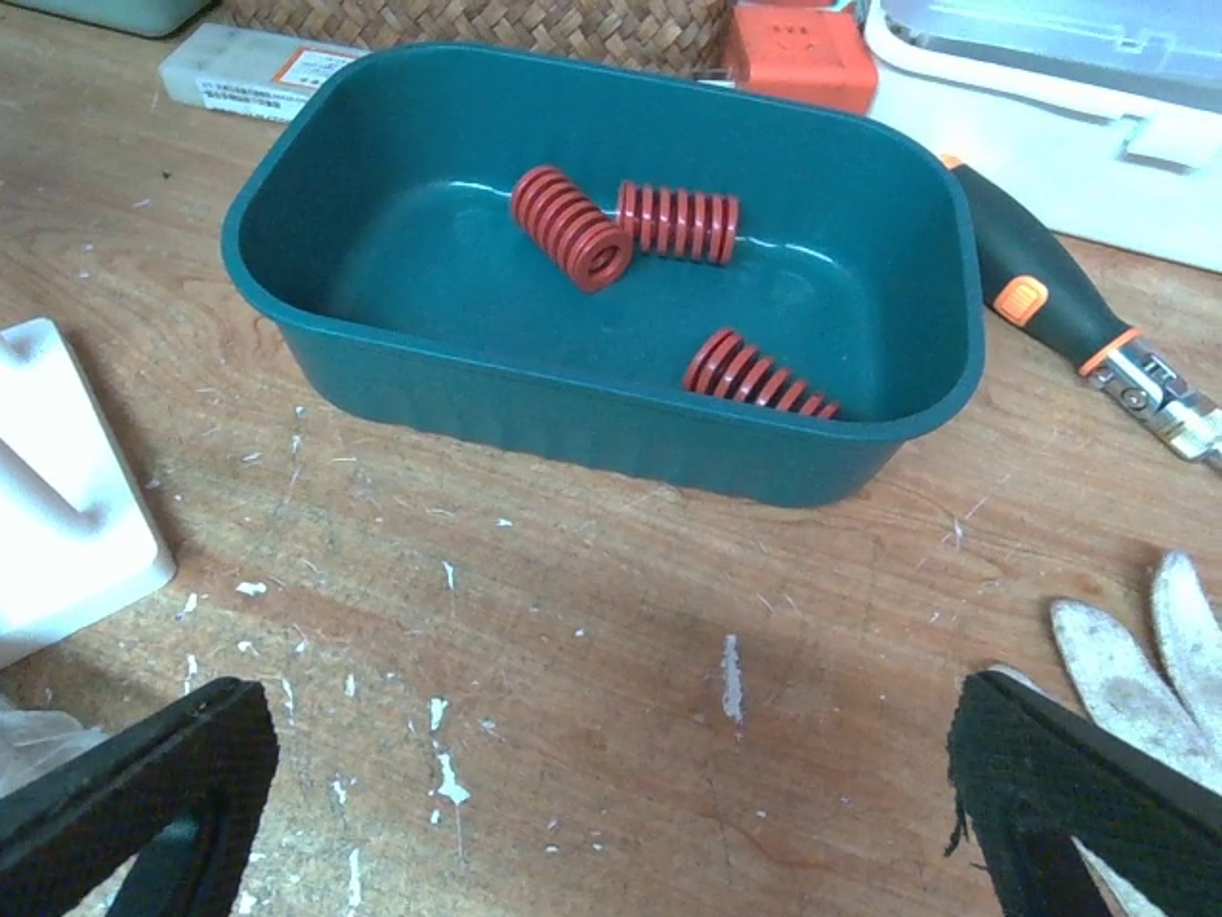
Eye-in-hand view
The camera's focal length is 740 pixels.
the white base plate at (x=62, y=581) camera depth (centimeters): 21.6
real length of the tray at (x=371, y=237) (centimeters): 24.2
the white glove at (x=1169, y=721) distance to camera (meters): 0.225
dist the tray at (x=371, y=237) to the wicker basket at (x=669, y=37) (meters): 0.168
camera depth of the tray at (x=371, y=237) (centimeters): 31.6
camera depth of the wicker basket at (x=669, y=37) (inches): 13.6
